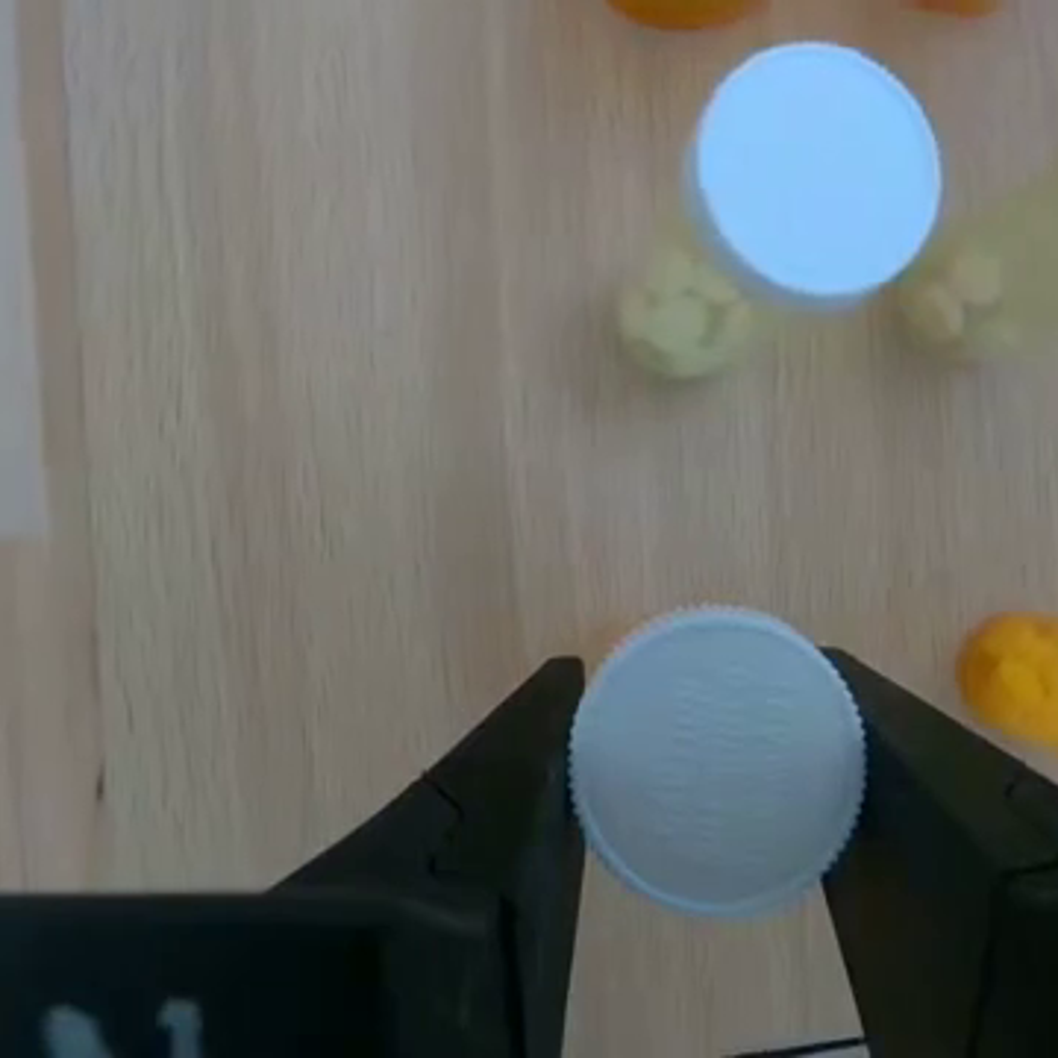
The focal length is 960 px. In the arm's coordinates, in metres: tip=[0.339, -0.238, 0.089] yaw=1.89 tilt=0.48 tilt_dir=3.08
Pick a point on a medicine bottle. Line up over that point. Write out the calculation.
Medicine bottle: pixel (718, 756)
Going straight down, the gripper lands at: (684, 697)
Offset right in the image ~ -0.003 m
Offset up in the image ~ -0.003 m
Image right, in the arm's axes = (cos(yaw), sin(yaw)) = (cos(1.89), sin(1.89)) = (-0.314, 0.949)
Image up, in the arm's axes = (-sin(yaw), cos(yaw)) = (-0.949, -0.314)
Move = offset right * image right + offset up * image up = -0.003 * (-0.314, 0.949) + (-0.003) * (-0.949, -0.314) = (0.004, -0.002) m
Goal = tip + move = (0.339, -0.238) + (0.004, -0.002) = (0.343, -0.240) m
Length of the move = sqrt(0.004**2 + (-0.002)**2) = 0.004 m
Lined up before the move (within 0.02 m)? 0.004 < 0.02, so yes
